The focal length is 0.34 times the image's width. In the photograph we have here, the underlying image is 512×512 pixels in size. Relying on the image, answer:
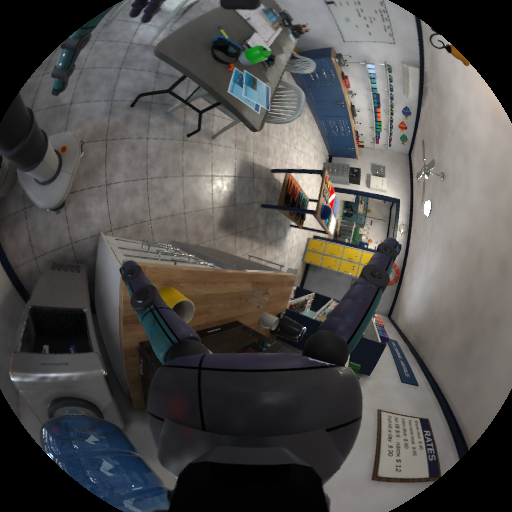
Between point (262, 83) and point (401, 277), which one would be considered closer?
point (262, 83)

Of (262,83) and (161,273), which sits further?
(262,83)

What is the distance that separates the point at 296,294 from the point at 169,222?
2132mm

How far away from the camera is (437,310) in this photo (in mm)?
1151

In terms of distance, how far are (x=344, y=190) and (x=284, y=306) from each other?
410.4 centimetres

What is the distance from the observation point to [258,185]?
2085mm

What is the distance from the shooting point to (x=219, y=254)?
1.253m

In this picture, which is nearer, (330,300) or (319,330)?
(319,330)

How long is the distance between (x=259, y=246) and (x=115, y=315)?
2.139m

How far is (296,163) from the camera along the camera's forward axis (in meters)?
2.761

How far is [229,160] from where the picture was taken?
159.8cm

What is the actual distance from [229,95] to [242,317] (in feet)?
3.577

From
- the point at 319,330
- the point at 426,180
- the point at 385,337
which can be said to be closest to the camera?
the point at 319,330

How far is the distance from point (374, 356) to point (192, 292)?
1.310 meters

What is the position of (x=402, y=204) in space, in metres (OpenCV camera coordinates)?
(3.676, -1.292, 3.135)

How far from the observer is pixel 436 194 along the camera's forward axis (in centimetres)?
156.5

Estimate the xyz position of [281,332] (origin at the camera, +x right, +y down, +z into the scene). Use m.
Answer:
(0.166, 0.499, 1.052)

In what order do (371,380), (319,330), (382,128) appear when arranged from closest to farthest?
(319,330) → (371,380) → (382,128)

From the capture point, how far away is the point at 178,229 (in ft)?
4.498

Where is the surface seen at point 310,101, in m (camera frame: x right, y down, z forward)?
(1.127, -3.196, 2.462)

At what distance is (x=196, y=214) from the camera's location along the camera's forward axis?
1.482 meters

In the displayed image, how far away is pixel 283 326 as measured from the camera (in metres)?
1.112

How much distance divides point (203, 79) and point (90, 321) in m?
1.037
